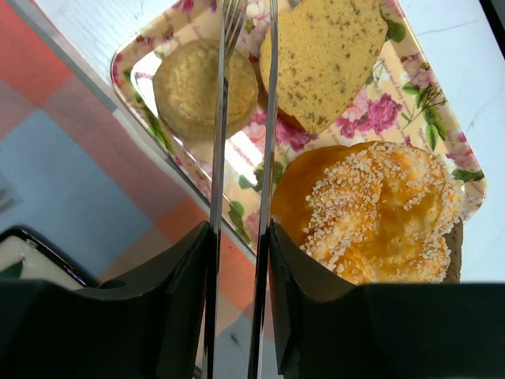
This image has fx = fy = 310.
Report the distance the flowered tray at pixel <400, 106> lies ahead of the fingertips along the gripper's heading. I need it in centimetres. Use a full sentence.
The fingertips would draw even with the flowered tray at pixel <400, 106> after a forward move of 15.1 cm.
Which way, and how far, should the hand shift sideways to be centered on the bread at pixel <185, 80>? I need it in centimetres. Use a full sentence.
The side offset from the fingertips to the bread at pixel <185, 80> works out to 3.4 cm left.
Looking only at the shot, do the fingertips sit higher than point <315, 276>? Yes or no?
Yes.
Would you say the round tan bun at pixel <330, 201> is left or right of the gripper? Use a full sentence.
Measured against the claw, the round tan bun at pixel <330, 201> lies right.
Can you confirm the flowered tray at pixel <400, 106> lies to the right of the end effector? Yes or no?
Yes.
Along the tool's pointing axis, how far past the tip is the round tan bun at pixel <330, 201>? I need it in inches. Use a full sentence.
The forward offset of the round tan bun at pixel <330, 201> from the gripper's fingertips along the gripper's pointing direction is 1.2 in.
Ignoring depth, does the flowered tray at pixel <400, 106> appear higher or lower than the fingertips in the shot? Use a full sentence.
The flowered tray at pixel <400, 106> is higher in the shot.
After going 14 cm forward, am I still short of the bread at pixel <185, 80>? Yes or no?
No.
